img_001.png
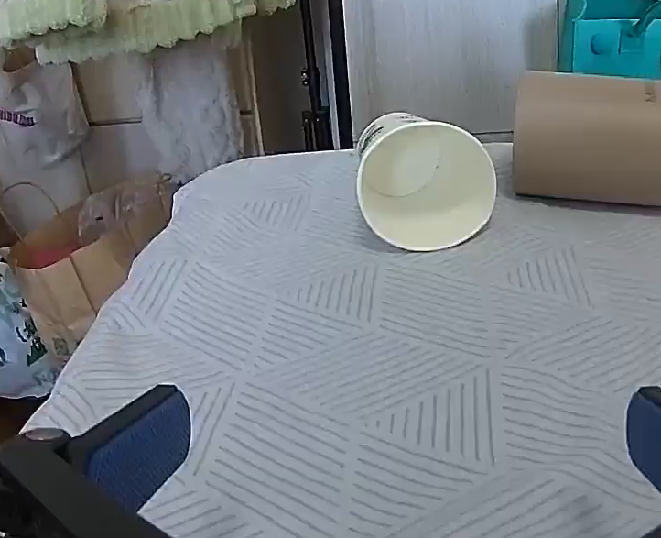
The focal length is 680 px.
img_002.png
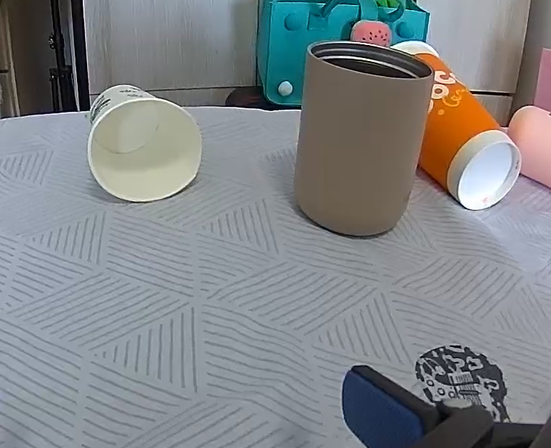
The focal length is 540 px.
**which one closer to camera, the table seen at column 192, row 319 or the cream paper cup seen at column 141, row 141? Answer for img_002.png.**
table

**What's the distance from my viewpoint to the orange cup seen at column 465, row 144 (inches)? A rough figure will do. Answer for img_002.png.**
14

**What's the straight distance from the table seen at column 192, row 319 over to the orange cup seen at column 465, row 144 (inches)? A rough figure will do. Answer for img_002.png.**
9

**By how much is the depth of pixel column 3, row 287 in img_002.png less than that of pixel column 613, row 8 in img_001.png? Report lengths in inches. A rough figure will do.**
26

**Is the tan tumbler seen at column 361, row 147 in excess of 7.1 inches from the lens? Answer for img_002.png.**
yep

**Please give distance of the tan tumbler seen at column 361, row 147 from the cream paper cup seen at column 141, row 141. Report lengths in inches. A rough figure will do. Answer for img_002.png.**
5

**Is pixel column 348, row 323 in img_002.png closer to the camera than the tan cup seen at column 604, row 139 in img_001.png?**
yep

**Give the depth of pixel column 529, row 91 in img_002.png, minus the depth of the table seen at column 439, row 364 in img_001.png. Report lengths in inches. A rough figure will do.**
39

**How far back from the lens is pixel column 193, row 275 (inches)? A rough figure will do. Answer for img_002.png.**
11

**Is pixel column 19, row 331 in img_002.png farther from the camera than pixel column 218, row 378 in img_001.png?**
nope

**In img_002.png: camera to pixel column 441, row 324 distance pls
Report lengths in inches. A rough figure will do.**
11

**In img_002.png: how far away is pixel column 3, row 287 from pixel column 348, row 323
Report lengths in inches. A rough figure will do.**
7

